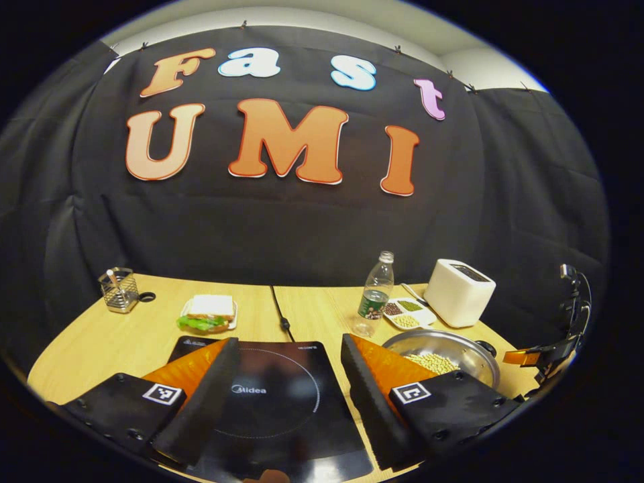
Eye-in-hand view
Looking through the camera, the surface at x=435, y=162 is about 695 mm away.
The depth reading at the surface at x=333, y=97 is 558 mm.
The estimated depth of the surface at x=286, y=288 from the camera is 670 mm.
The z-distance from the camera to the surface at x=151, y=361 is 248 mm.
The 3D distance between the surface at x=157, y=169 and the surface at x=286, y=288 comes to 634 mm.
